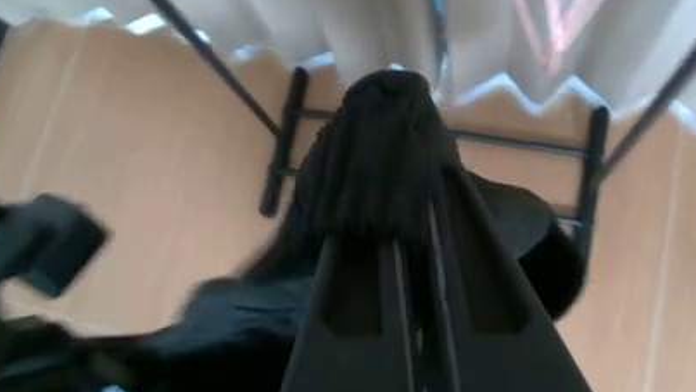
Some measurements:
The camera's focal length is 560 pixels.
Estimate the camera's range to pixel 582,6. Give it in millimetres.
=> 999 mm
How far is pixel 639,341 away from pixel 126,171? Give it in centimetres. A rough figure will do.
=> 136 cm
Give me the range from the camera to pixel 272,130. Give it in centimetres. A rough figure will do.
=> 139 cm
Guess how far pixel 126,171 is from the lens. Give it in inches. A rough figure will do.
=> 62 in
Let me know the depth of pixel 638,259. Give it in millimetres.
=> 1244 mm
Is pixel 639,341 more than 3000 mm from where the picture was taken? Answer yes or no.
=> no
